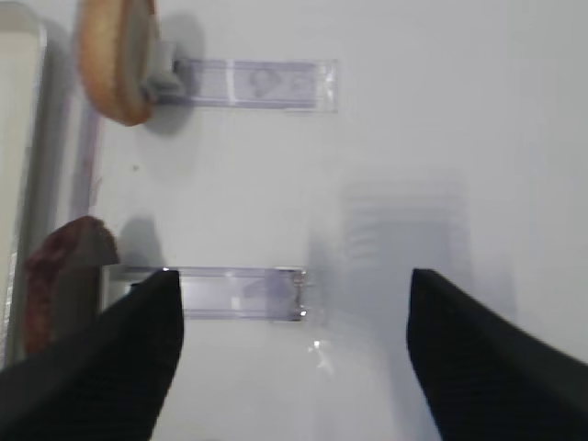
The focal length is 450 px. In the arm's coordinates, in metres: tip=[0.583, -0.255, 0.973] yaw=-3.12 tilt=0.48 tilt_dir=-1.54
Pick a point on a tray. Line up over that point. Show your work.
Tray: pixel (23, 36)
Spot straight below the gripper: (295, 269)
Offset right in the image ~ -0.194 m
Offset up in the image ~ 0.164 m
Image right, in the arm's axes = (cos(yaw), sin(yaw)) = (cos(-3.12), sin(-3.12)) = (-1.000, -0.022)
Image up, in the arm's axes = (-sin(yaw), cos(yaw)) = (0.022, -1.000)
Move = offset right * image right + offset up * image up = -0.194 * (-1.000, -0.022) + 0.164 * (0.022, -1.000) = (0.198, -0.160) m
New position = tip + move = (0.583, -0.255) + (0.198, -0.160) = (0.781, -0.415) m
Length of the move = sqrt(0.198**2 + (-0.160)**2) = 0.255 m
Lined up already (within 0.02 m)? 0.255 >= 0.02, so no
